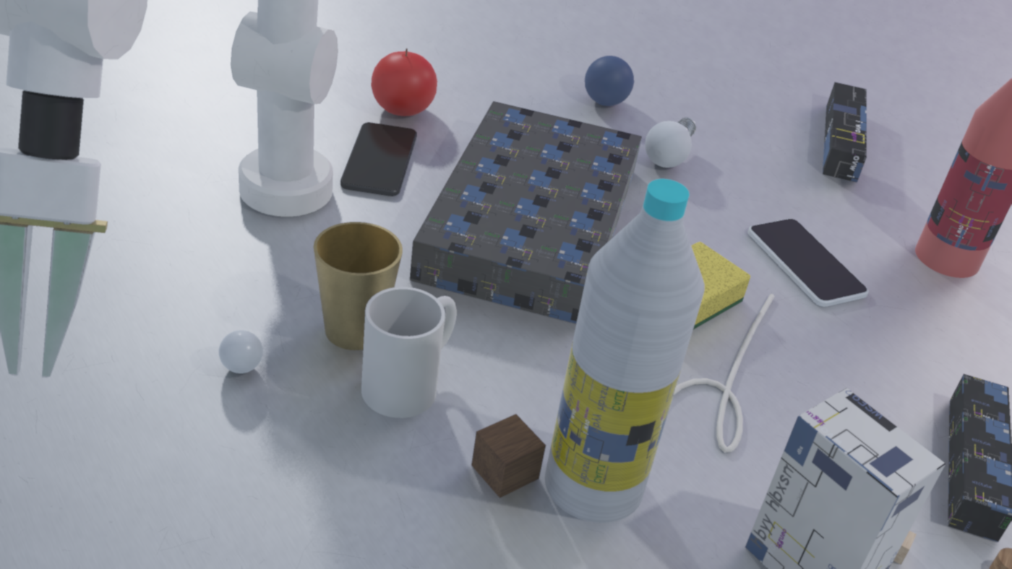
How far from the bottle at (625,360) is the ball at (241,351) (cm)? Tell me briefly.
Answer:
Close to 37.3 cm.
Say the depth of the cube at (507,455). Use cm. Answer in a sentence.
Answer:
The camera is 93.1 cm from the cube at (507,455).
Find the distance between the phone at (379,159) and the camera. Use cm. Tell me briefly.
Answer:
Depth: 132.3 cm.
Calculate the distance from the cube at (507,455) to the phone at (379,159). Use cm. Tell me briefly.
Answer:
Looks like 51.3 cm.
Is the spot at (859,568) out past 40 cm from the camera?
Answer:
yep
Say which is nearer to the lens: the spot at (980,235) or the ball at (241,351). Tell me briefly.
Answer:
Going with the ball at (241,351).
Would you say the bottle at (625,360) is behind the spot at (224,0), depth-wise, from the camera's view?
Answer:
nope
Does the gap between the lens and the spot at (990,39) exceed 300 cm?
Answer:
nope
